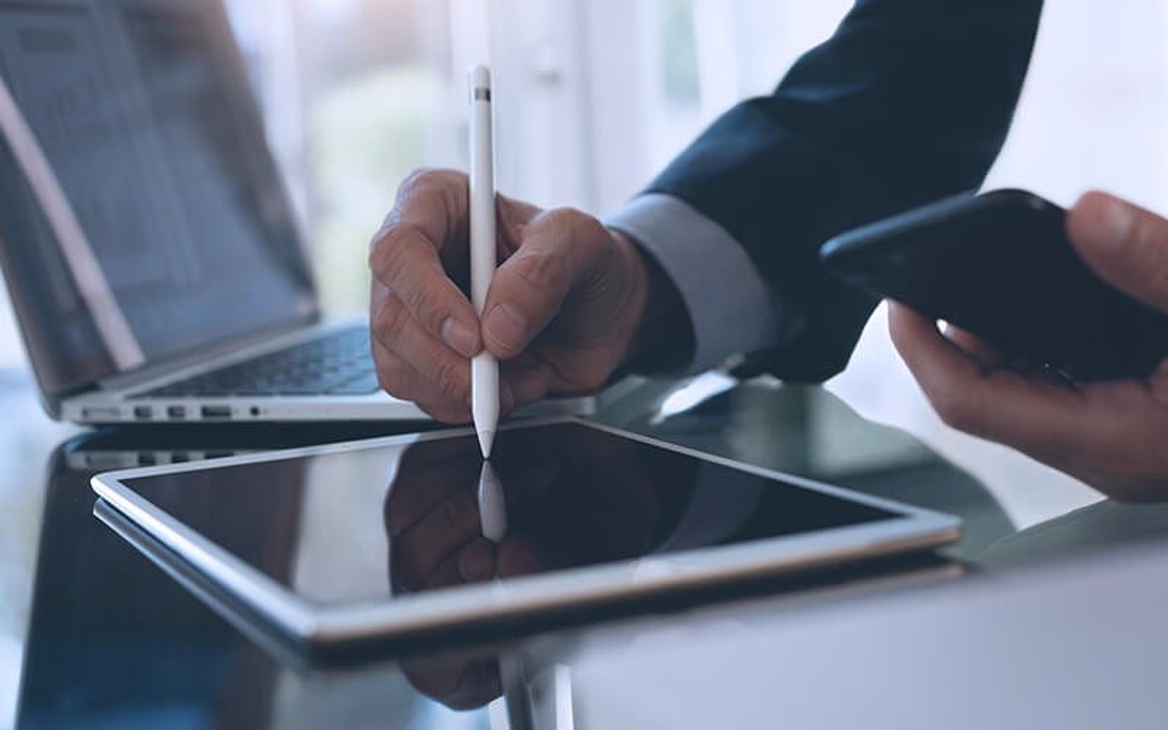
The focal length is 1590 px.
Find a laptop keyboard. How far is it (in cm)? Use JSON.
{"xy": [292, 371], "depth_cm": 89.0}
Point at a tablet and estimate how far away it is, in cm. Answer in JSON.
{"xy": [489, 529], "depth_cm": 55.5}
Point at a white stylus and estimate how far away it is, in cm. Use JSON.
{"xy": [483, 254], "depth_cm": 70.4}
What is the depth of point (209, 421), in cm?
81.4
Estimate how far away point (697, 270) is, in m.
0.874
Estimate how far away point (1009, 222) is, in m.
0.560
